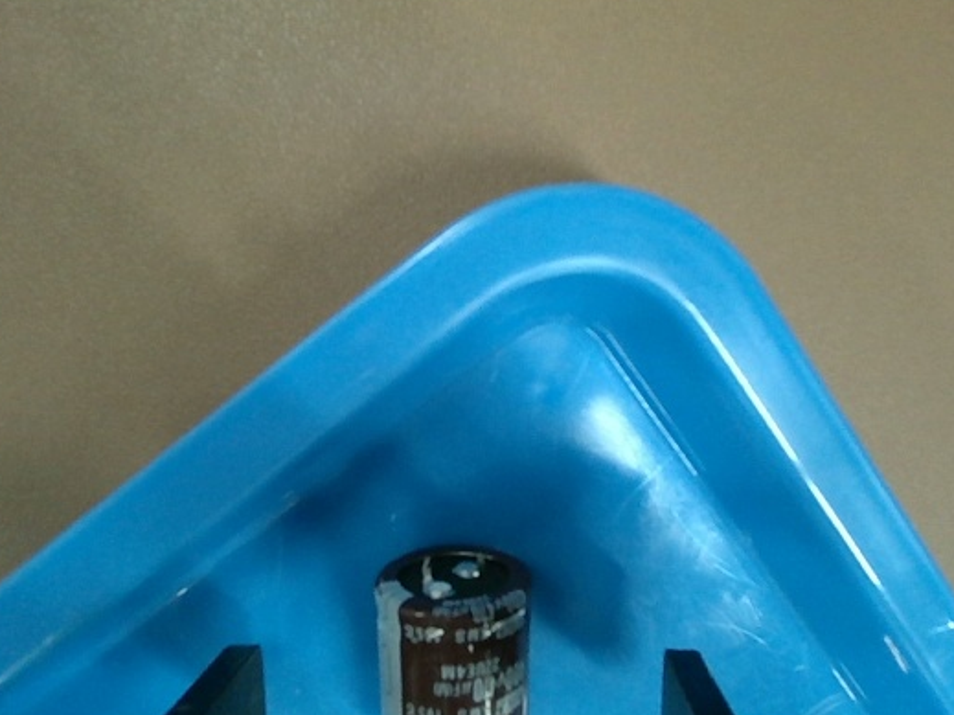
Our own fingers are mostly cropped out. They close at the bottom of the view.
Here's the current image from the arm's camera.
**How far do you have to raise or lower the gripper, in its own frame, to point straight at the electrolytic capacitor at pixel (x=451, y=679) in centimetres?**
1.9 cm up.

